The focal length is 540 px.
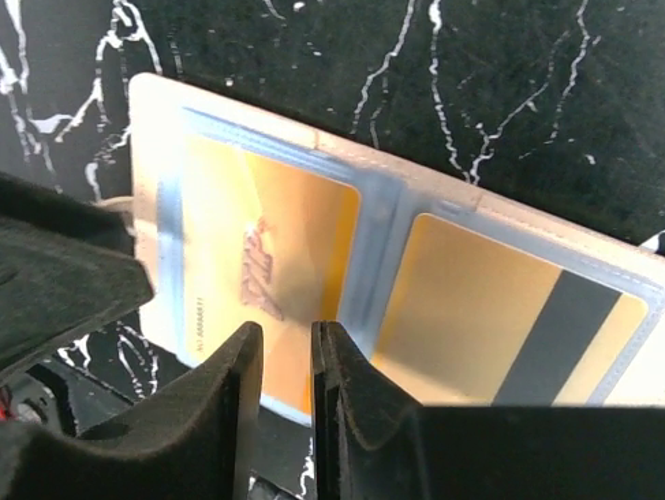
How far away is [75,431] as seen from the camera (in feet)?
0.979

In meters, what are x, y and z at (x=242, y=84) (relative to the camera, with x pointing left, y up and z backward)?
(0.024, 0.044, -0.144)

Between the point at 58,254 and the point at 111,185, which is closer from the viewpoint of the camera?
the point at 58,254

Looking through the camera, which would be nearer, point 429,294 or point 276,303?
point 429,294

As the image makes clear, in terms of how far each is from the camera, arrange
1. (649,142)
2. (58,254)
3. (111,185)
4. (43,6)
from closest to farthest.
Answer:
(649,142) < (58,254) < (43,6) < (111,185)

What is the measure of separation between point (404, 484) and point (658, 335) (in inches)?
3.97

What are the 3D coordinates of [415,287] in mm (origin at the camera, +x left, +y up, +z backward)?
(-21, -10, -140)

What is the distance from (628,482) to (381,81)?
109mm

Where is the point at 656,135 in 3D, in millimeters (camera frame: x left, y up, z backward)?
(-63, 22, -107)

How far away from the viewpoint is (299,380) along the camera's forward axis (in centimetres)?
17.7

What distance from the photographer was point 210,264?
0.559 ft

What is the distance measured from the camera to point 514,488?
1.22 inches

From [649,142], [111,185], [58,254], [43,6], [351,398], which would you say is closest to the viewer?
[351,398]

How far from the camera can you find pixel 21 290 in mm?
126

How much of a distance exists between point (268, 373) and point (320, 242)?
2.30 inches

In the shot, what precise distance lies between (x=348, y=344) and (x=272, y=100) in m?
0.068

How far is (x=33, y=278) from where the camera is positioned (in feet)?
0.417

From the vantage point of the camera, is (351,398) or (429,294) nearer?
(351,398)

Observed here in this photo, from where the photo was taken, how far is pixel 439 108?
0.124m

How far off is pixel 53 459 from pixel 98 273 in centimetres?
11.3

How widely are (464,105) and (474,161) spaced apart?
0.043 feet

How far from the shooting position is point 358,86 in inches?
5.12

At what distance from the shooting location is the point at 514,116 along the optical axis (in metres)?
0.118
